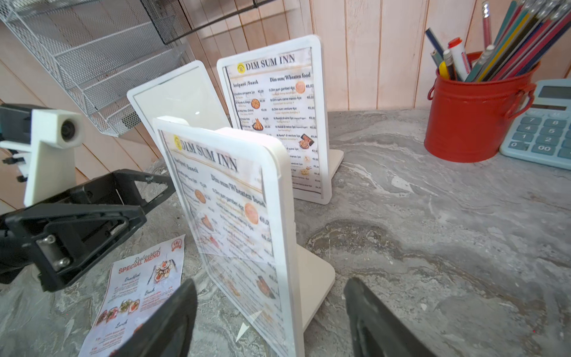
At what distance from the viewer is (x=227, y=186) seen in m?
0.138

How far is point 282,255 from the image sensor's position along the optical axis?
12.1 centimetres

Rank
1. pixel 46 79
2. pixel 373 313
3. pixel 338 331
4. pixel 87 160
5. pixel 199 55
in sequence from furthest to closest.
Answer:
pixel 199 55 → pixel 87 160 → pixel 46 79 → pixel 338 331 → pixel 373 313

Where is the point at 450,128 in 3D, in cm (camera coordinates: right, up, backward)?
(25.8, 6.4, -29.0)

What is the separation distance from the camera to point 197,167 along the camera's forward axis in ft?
0.524

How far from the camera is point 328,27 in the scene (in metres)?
0.459

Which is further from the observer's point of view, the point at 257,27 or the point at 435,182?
the point at 257,27

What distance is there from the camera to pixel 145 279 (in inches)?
13.19

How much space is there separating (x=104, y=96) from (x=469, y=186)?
755mm

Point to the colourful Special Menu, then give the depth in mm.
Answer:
[139, 293], 319 mm

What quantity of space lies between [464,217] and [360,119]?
0.934 ft

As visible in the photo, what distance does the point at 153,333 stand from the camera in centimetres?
6.8

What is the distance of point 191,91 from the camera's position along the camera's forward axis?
16.67 inches

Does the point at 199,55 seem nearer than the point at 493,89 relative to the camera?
No

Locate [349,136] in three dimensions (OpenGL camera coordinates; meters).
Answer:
(0.168, 0.081, -0.440)

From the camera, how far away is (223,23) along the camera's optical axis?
1.885ft

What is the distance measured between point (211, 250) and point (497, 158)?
0.419m

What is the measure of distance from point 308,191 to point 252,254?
20.3 centimetres
